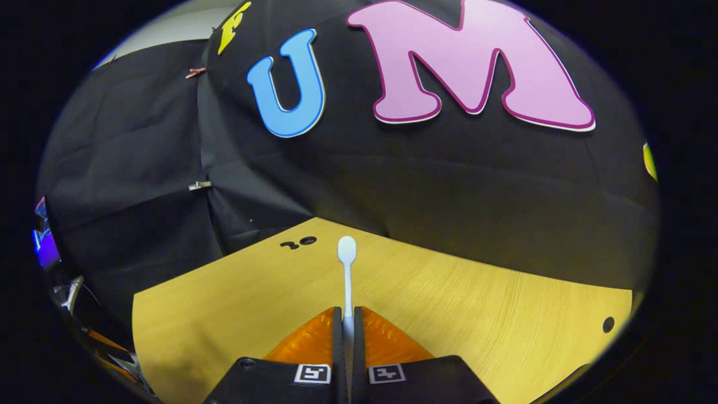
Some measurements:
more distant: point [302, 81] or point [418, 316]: Point [302, 81].
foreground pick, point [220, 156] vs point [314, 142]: Point [314, 142].
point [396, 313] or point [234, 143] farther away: Point [234, 143].
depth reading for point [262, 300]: 354 mm.
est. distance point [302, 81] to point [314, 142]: 173 mm.
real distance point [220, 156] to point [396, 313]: 934 mm.
